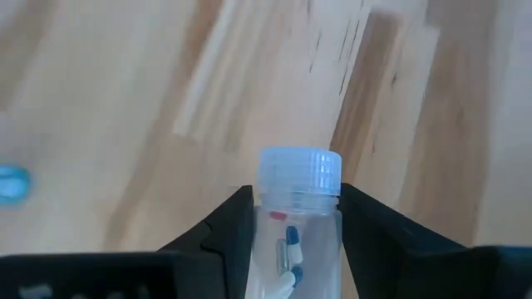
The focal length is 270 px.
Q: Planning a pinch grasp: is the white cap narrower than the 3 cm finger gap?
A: Yes.
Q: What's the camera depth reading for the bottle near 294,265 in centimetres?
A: 9.7 cm.
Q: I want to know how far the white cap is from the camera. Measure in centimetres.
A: 9.6 cm.
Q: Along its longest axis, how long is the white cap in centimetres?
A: 3.1 cm.
